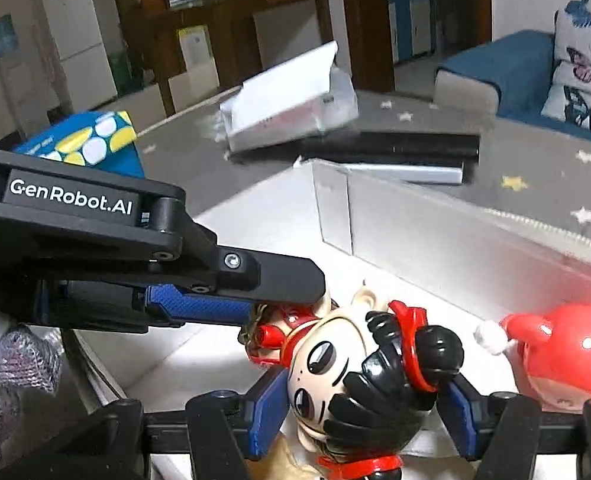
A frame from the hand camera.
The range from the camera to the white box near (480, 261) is 22 centimetres.
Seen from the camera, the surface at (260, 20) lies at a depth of 263 centimetres.
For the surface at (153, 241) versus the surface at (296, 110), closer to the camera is the surface at (153, 241).
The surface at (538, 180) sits 35 centimetres from the camera.
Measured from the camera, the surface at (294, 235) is 31 centimetres away.
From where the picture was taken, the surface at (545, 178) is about 35 centimetres away.
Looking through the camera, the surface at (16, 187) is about 10 centimetres away.
